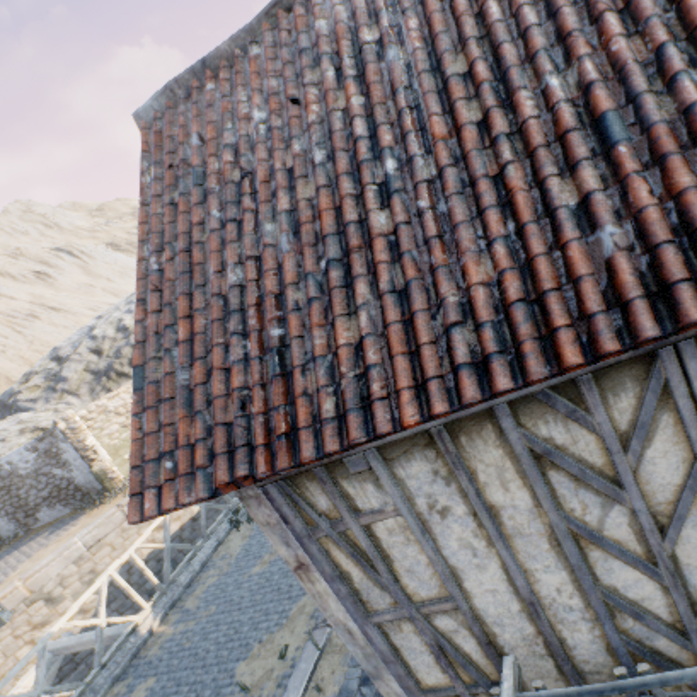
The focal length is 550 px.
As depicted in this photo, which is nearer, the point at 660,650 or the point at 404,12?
the point at 660,650

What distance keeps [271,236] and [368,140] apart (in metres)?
1.00

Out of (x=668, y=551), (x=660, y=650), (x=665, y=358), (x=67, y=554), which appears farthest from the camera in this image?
(x=67, y=554)

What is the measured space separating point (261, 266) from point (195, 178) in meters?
1.42

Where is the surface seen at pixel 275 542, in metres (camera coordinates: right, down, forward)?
(-0.54, 1.46, 4.00)

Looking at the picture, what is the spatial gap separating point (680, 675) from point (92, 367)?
29946 mm

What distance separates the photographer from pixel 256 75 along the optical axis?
17.2 ft

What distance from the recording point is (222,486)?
375cm

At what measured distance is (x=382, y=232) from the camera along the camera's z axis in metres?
3.68

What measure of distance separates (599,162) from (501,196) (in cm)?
55

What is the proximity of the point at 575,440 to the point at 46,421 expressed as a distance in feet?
88.3

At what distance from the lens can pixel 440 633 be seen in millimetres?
3840

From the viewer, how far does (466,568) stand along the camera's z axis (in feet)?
11.6

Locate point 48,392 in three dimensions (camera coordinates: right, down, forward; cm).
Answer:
(-1477, 239, 2864)

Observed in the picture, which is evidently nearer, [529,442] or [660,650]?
[529,442]

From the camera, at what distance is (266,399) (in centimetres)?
381

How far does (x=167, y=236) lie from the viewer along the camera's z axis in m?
5.19

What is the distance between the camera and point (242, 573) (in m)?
9.15

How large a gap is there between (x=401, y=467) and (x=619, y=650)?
1959 millimetres

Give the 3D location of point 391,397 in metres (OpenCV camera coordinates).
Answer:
(0.26, 0.30, 3.21)

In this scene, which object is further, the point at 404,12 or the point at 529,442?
the point at 404,12

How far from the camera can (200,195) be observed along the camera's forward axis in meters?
5.13

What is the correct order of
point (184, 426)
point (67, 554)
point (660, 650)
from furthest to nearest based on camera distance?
point (67, 554) → point (184, 426) → point (660, 650)
